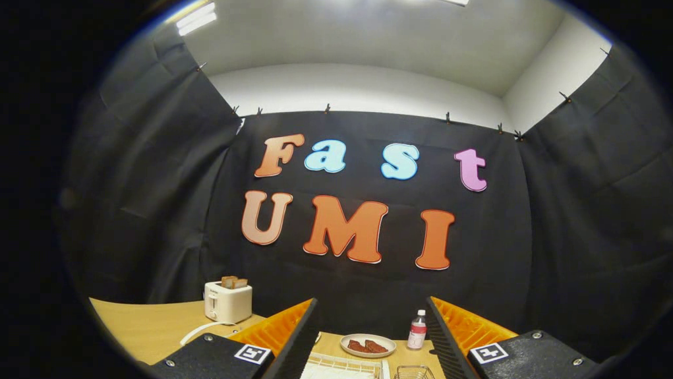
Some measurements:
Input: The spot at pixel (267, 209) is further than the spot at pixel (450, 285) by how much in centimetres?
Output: 31.3 centimetres
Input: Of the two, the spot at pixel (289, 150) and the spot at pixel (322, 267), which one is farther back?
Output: The spot at pixel (289, 150)
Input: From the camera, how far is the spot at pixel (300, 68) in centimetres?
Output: 225.5 centimetres
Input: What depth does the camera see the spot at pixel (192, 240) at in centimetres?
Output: 91.6 centimetres
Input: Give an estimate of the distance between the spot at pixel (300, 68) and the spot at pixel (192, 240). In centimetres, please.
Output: 239.8 centimetres
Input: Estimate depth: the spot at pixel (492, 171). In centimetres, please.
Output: 92.1 centimetres
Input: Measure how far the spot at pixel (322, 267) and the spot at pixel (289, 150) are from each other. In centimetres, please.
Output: 74.1 centimetres
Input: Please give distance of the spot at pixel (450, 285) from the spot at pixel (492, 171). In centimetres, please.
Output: 71.0 centimetres
